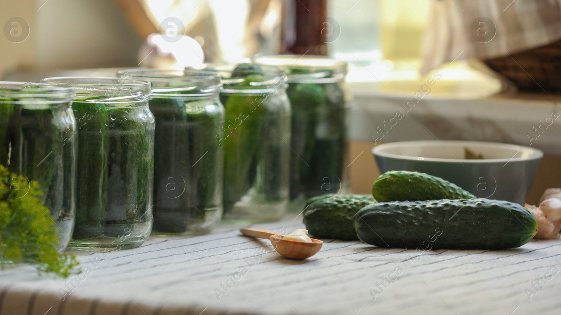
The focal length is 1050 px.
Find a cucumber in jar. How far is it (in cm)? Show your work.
Pixel: (172, 165)
Edge pixels: (170, 98), (172, 232)
Span in the image = √((172 − 170)² + (232 − 98)²) = 134 px
Actual span ≈ 9.9 cm
Distance = focal length × actual span / span in the image = 1050 × 9.9 / 134 = 77.6 cm
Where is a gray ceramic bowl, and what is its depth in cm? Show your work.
Pixel: (463, 173)
Edge pixels: (371, 152), (534, 175)
Span in the image = √((534 − 371)² + (175 − 152)²) = 165 px
Actual span ≈ 13.0 cm
Distance = focal length × actual span / span in the image = 1050 × 13.0 / 165 = 82.7 cm
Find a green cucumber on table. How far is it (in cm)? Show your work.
Pixel: (446, 224)
Edge pixels: (355, 224), (537, 224)
Span in the image = 537 − 355 = 182 px
Actual span ≈ 12.8 cm
Distance = focal length × actual span / span in the image = 1050 × 12.8 / 182 = 73.8 cm
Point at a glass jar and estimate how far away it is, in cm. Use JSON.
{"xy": [14, 147], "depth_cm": 67.5}
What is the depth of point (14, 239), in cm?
66.8
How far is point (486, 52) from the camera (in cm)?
102.6
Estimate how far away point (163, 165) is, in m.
0.773
